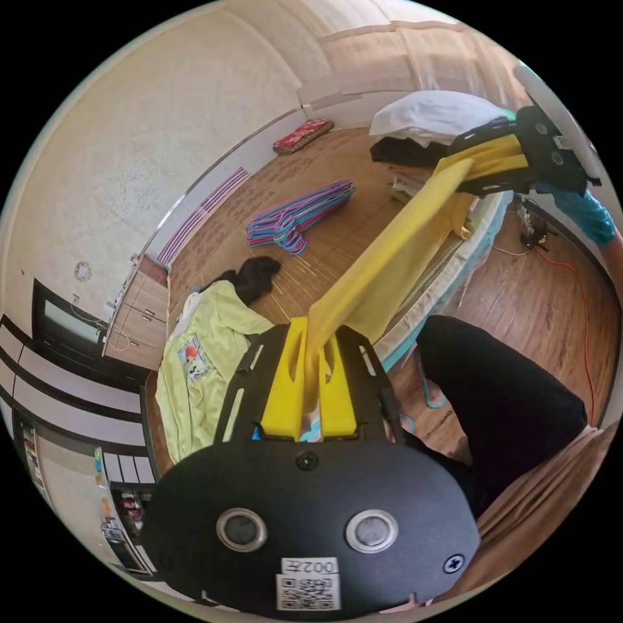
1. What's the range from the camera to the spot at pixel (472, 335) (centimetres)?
Estimated at 27.3 cm.
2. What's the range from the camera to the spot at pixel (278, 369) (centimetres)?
Estimated at 8.3 cm.
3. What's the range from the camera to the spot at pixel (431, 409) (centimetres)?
Estimated at 68.7 cm.
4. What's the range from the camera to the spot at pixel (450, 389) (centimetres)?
Estimated at 29.6 cm.
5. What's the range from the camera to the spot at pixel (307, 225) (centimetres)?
Estimated at 63.7 cm.
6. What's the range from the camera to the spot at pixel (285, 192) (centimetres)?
Estimated at 91.4 cm.
